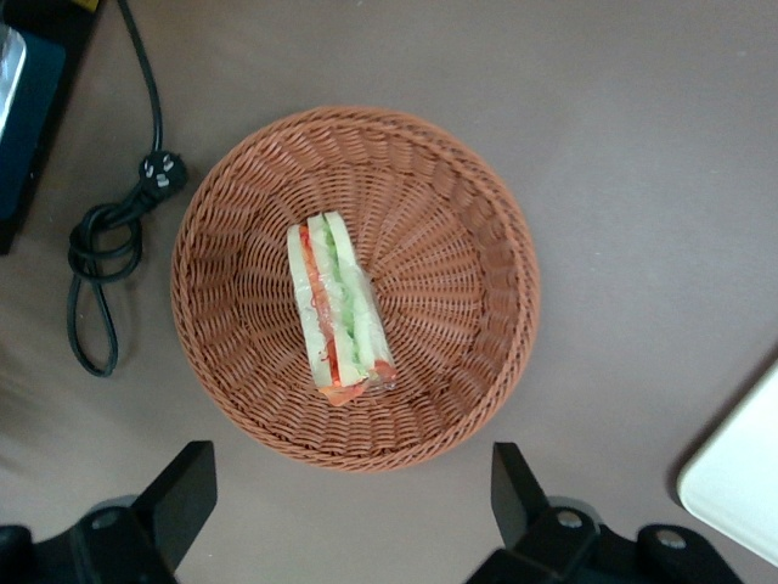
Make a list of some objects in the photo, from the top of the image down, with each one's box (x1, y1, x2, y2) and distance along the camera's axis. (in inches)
- black power cable: [67, 0, 187, 377]; 15.4 in
- brown wicker basket: [171, 107, 540, 471]; 15.7 in
- wrapped sandwich: [287, 213, 396, 406]; 12.5 in
- white tray: [678, 364, 778, 566]; 17.1 in

